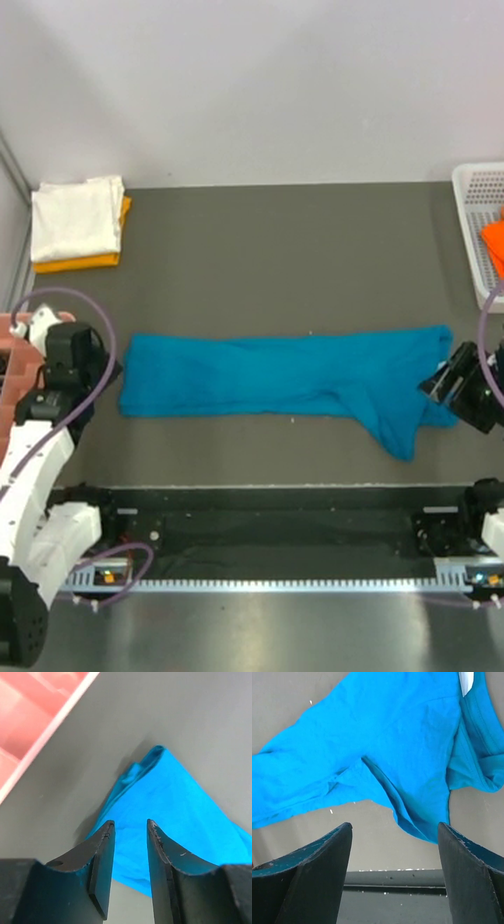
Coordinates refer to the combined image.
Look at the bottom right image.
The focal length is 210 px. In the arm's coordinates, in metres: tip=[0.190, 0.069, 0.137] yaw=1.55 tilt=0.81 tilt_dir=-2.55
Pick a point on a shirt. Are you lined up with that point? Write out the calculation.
Shirt: at (388, 748)
Spot straight below the gripper: (447, 794)
Error right in the picture ≈ -0.076 m
Error up in the picture ≈ 0.052 m
Picture right, in the arm's axes = (cos(yaw), sin(yaw)) = (cos(1.55), sin(1.55)) = (0.021, 1.000)
Picture up, in the arm's axes = (-sin(yaw), cos(yaw)) = (-1.000, 0.021)
Move = error right × picture right + error up × picture up = -0.076 × (0.021, 1.000) + 0.052 × (-1.000, 0.021) = (-0.054, -0.075) m
Target = tip + move = (0.190, 0.069) + (-0.054, -0.075) = (0.136, -0.006) m
Length of the move = √((-0.054)² + (-0.075)²) = 0.092 m
Lined up (within 0.02 m)? 0.092 ≥ 0.02, so no
